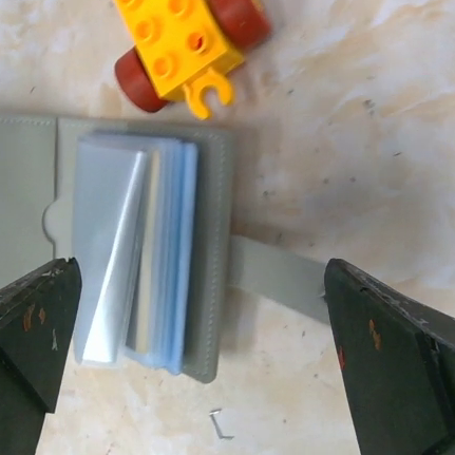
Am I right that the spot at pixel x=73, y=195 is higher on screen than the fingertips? Yes.
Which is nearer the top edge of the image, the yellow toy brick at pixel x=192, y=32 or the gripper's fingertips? The yellow toy brick at pixel x=192, y=32.
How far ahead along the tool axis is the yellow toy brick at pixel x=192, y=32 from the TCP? 7.3 cm.
